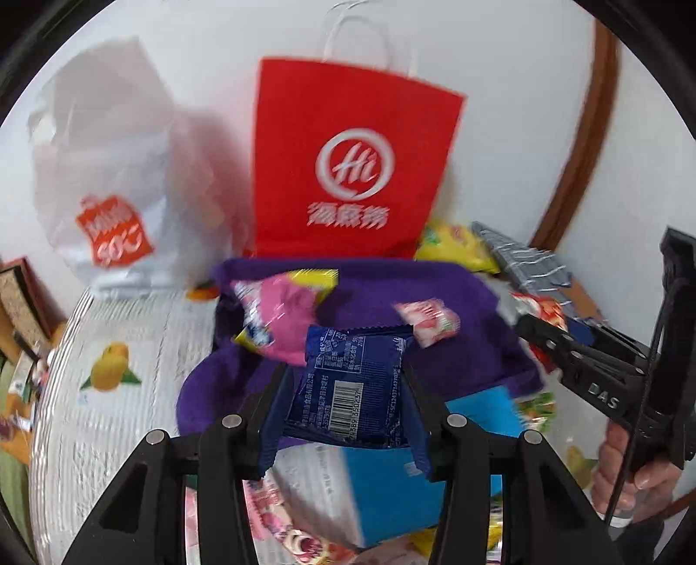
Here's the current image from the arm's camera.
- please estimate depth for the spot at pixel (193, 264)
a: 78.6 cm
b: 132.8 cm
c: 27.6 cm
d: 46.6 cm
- c
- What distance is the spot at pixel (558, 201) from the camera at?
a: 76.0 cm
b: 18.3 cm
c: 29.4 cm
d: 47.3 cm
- d
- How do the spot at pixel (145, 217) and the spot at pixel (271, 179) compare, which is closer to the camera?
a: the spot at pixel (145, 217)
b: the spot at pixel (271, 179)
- a
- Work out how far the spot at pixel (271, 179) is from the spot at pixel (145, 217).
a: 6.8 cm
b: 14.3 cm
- b
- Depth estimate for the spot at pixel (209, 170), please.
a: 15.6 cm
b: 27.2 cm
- b
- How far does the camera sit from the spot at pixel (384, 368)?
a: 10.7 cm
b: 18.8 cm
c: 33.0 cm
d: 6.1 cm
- a
